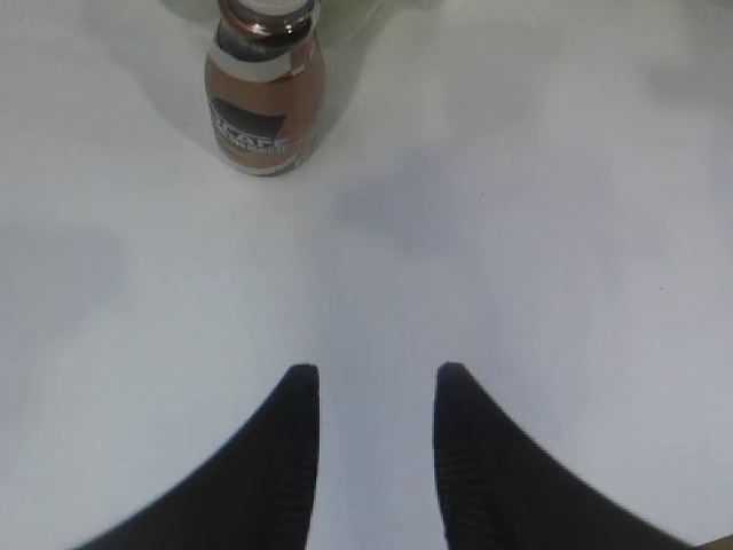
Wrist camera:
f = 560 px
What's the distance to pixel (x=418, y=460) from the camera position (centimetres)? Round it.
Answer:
33cm
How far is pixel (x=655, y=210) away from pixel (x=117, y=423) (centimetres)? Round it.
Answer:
36cm
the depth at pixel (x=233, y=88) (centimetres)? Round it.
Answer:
25cm
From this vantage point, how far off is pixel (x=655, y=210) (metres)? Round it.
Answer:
0.38m
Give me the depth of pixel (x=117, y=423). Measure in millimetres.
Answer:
301mm
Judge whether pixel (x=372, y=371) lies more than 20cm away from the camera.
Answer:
yes
